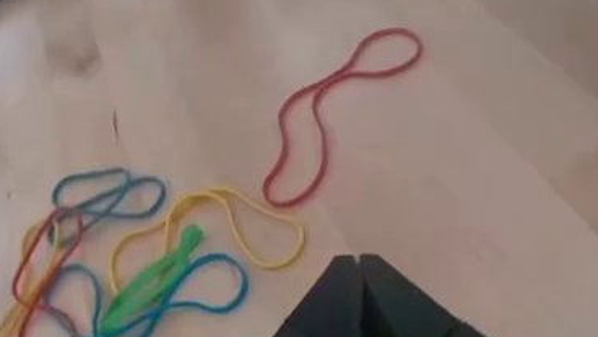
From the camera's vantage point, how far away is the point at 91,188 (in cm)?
33.8

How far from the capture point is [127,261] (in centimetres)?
29.3

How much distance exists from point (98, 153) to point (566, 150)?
0.284 m

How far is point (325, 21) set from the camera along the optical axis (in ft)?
1.184

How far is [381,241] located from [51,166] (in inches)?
9.56

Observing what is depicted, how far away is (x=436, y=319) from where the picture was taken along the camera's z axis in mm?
76

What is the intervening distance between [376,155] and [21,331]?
8.60 inches

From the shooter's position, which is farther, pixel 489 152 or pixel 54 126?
pixel 54 126

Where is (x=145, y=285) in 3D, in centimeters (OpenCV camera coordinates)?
(-8.2, 6.3, 27.8)

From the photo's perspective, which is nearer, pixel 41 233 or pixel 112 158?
pixel 41 233

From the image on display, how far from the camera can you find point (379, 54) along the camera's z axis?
32.6 centimetres

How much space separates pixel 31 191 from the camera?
0.357 m

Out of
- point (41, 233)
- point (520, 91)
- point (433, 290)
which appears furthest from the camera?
point (41, 233)

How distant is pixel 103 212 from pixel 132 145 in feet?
0.171

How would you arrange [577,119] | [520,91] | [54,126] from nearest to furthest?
1. [577,119]
2. [520,91]
3. [54,126]

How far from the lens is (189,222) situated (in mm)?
296

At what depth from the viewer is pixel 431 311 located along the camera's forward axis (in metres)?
0.079

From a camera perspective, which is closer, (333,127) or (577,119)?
(577,119)

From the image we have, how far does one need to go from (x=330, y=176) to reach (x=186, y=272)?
9.2 cm

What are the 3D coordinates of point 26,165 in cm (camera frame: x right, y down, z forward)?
(-19.4, -0.2, 37.6)

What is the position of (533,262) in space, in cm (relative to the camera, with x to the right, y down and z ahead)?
(10.0, 4.0, 22.2)

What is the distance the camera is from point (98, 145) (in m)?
0.362

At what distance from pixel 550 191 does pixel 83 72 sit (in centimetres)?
34.8
